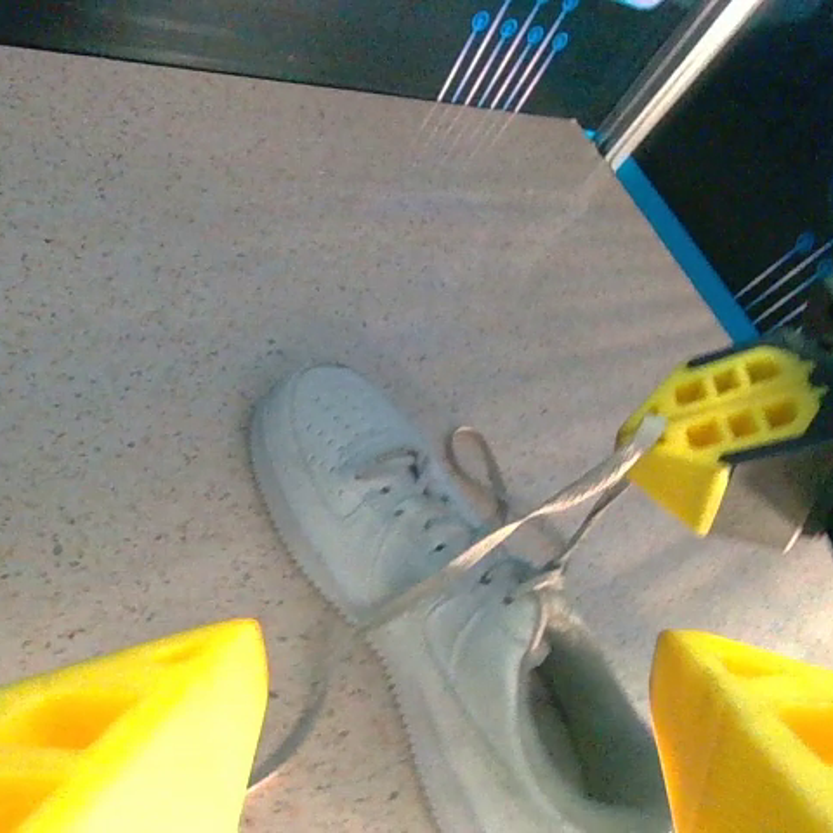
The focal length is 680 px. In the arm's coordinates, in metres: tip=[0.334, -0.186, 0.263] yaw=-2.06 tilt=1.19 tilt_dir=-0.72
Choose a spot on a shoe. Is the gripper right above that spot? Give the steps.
Shoe: pixel (528, 736)
Going straight down, the gripper lands: below the image
Error right in the image ≈ 0.119 m
Error up in the image ≈ 0.033 m
Image right, in the arm's axes = (cos(yaw), sin(yaw)) = (cos(-2.06), sin(-2.06)) = (-0.470, -0.883)
Image up, in the arm's axes = (-sin(yaw), cos(yaw)) = (0.883, -0.470)
Move = error right * image right + error up * image up = 0.119 * (-0.470, -0.883) + 0.033 * (0.883, -0.470) = (-0.027, -0.121) m
New position = tip + move = (0.334, -0.186) + (-0.027, -0.121) = (0.307, -0.307) m
Distance to move = sqrt((-0.027)^2 + (-0.121)^2) = 0.124 m
Lined up (within 0.02 m)? 0.124 >= 0.02, so no
